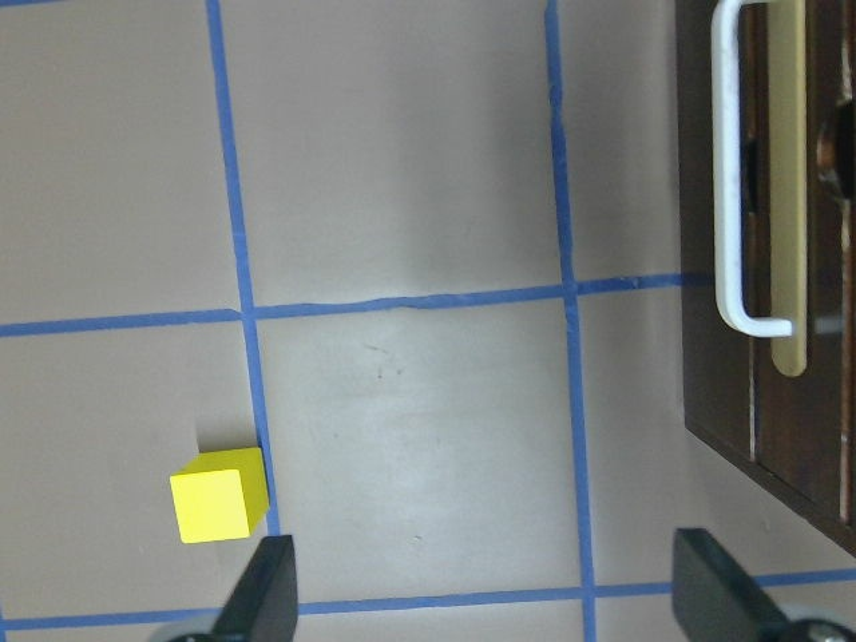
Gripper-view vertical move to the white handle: up
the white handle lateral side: right
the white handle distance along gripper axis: 15 cm
